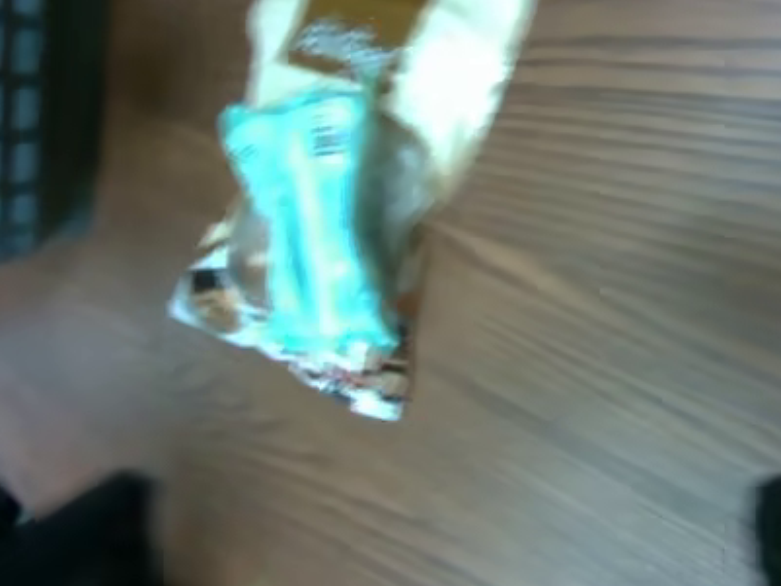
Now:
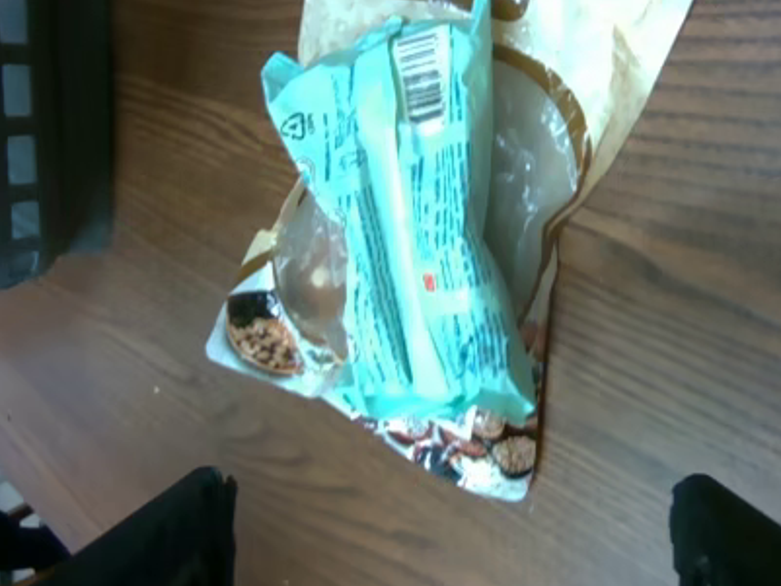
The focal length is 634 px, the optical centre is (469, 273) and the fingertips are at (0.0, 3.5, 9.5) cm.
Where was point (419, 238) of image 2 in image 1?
[323, 230]
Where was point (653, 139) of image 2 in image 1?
[482, 175]
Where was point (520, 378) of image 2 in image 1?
[387, 323]
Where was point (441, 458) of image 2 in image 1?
[339, 388]
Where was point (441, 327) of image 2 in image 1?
[336, 289]
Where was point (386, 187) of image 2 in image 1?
[301, 197]
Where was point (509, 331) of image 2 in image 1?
[378, 292]
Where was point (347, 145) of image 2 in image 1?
[277, 168]
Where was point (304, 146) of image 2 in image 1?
[248, 167]
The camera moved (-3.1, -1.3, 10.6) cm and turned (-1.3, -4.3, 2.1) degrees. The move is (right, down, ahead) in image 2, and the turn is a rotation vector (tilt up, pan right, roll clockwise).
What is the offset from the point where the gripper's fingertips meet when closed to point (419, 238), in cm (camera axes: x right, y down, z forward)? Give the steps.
Same point in image 1: (323, 230)
Lens distortion: small
With the camera's turn undone = (323, 230) rotated by (1.3, 4.3, -2.1) degrees = (370, 221)
Disparity in x = 370 - 419 = -49 px
Pixels from centre = 370 - 469 = -99 px
Depth = (focal length * move right - pixels from centre * move ahead) / disparity = (634 * (-3.1) - (-99) * 10.6) / (-49) = (-1965.4 - (-1049.4)) / (-49) = -916 / (-49) = 18.7 cm
Right of the camera = (x - centre x) * depth / focal length = (419 - 469) * 18.7 / 634 = -1.5 cm
Down from the camera = (y - centre y) * depth / focal length = (238 - 273) * 18.7 / 634 = -1.0 cm
Offset = (right, down, depth) - fingertips = (-1.5, -1.0, 18.7) - (0.0, 3.5, 9.5) = (-1.5, -4.5, 9.2) cm
Between the fingers? no
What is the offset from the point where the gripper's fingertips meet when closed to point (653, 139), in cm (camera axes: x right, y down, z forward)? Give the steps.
Same point in image 1: (482, 175)
Lens distortion: small
With the camera's turn undone = (482, 175) rotated by (1.3, 4.3, -2.1) degrees = (526, 158)
Disparity in x = 526 - 653 = -127 px
Pixels from centre = 526 - 469 = 57 px
Depth = (focal length * move right - pixels from centre * move ahead) / disparity = (634 * (-3.1) - 57 * 10.6) / (-127) = (-1965.4 - 604.2) / (-127) = -2569.6 / (-127) = 20.2 cm
Right of the camera = (x - centre x) * depth / focal length = (653 - 469) * 20.2 / 634 = 5.9 cm
Down from the camera = (y - centre y) * depth / focal length = (139 - 273) * 20.2 / 634 = -4.3 cm
Offset = (right, down, depth) - fingertips = (5.9, -4.3, 20.2) - (0.0, 3.5, 9.5) = (5.9, -7.8, 10.7) cm
Between the fingers? no
